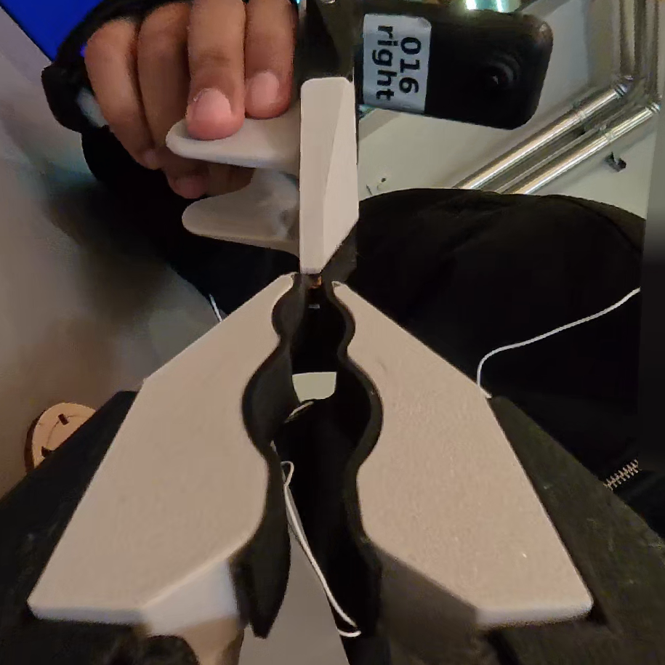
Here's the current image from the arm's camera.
Where along the depth axis is the spot at (482,366), counting from the camera (cm)? Answer in a sentence. Answer: The camera is 36.0 cm from the spot at (482,366).
Which lies at a shorter distance from the camera: the spot at (214,118) or the spot at (292,267)? Answer in a sentence. Answer: The spot at (214,118) is nearer the lens.
Can you tell how far the spot at (389,634) is from the camera (cm)? Tell me briefly. Answer: Close to 7.4 cm.
